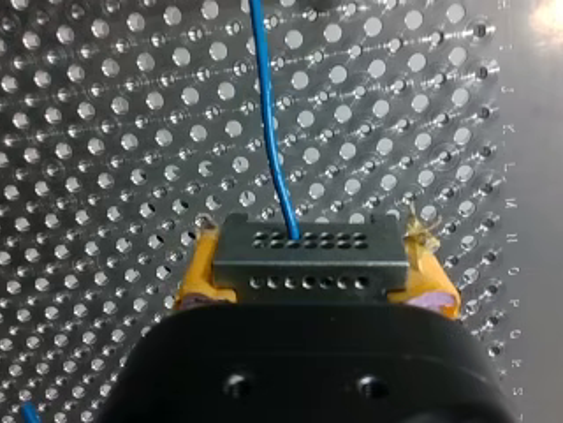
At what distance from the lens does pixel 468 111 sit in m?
0.268

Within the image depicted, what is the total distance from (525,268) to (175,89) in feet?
0.710

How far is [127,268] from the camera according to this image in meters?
0.325

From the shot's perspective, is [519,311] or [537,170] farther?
[519,311]

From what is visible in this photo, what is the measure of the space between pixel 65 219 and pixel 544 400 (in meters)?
0.307

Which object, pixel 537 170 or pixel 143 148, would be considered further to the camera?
pixel 143 148

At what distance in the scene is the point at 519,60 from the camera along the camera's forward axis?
0.843ft

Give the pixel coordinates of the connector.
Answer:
(307, 268)

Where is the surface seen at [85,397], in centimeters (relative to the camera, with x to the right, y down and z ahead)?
(-13.1, 12.5, 36.1)

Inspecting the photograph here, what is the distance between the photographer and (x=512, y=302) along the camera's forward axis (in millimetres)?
296

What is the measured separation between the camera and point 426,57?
0.263 m

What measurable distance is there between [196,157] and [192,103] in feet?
0.098

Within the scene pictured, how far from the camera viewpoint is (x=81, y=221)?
320 millimetres

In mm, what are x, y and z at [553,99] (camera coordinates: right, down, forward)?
(137, -56, 260)

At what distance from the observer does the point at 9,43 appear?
0.959 feet

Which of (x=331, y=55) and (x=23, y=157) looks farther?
(x=23, y=157)

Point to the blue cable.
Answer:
[268,115]

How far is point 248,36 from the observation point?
0.894ft

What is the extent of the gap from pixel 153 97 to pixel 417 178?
15.0cm
